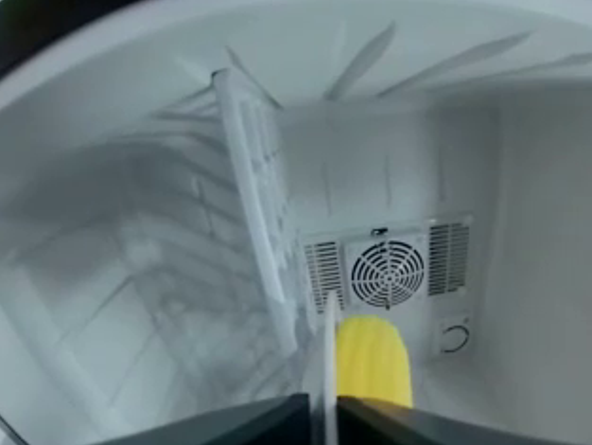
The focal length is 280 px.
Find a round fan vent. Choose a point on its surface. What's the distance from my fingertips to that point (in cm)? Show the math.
Where the fingertips would meet: at (350, 388), depth: about 11.0 cm
Round fan vent: at (390, 273), depth: about 30.9 cm
Ahead = object depth - fingertip depth = 30.9 - 11.0 = 19.9 cm
Right of the fingertips: about 5.7 cm
Down from the fingertips: about -3.6 cm
Distance = sqrt(ahead^2 + right^2 + down^2) = sqrt(19.9^2 + 5.7^2 + (-3.6)^2) = 21.0 cm
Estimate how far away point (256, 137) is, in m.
0.108
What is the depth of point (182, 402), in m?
0.289
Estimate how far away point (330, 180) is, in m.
0.265
